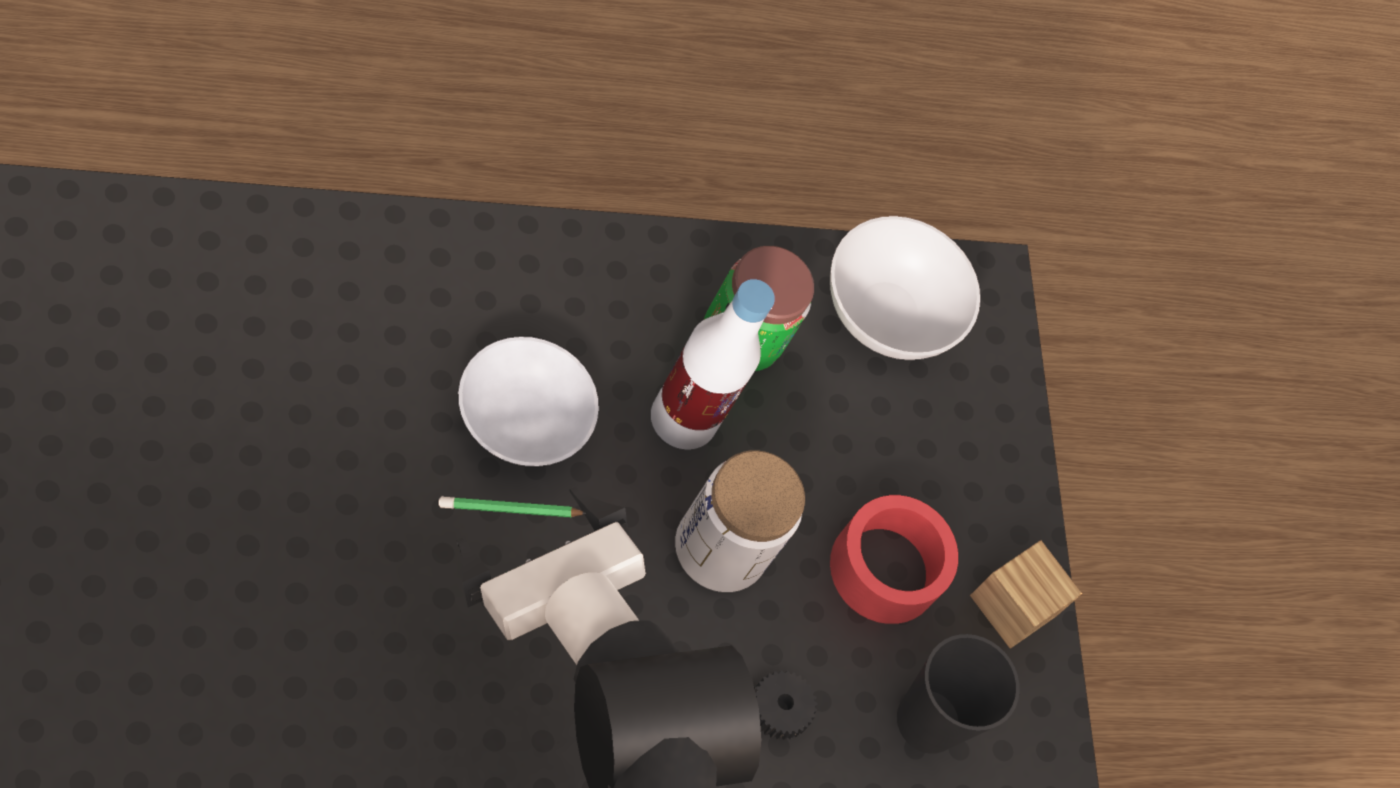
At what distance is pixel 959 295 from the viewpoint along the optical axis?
2.122 meters

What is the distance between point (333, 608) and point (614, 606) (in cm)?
28.3

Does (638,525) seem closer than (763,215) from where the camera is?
Yes

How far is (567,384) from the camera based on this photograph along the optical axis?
1997 millimetres

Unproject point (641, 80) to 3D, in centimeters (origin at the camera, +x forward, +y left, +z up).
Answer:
(293.9, 7.4, 39.6)

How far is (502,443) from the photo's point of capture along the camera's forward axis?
1.968 m

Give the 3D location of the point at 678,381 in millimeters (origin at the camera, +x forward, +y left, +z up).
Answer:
(1939, 18, 10)

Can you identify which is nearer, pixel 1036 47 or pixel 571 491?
pixel 571 491

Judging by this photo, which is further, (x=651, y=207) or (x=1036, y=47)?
(x=1036, y=47)

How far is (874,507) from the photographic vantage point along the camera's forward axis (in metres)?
1.984

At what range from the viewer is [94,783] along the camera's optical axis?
1.767 meters

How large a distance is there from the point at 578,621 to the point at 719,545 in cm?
21.4

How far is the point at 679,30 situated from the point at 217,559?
1.321 meters

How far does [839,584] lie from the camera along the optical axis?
6.522ft

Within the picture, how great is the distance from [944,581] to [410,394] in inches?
18.88

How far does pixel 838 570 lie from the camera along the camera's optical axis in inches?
78.10

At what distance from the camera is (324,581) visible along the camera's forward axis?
6.173ft
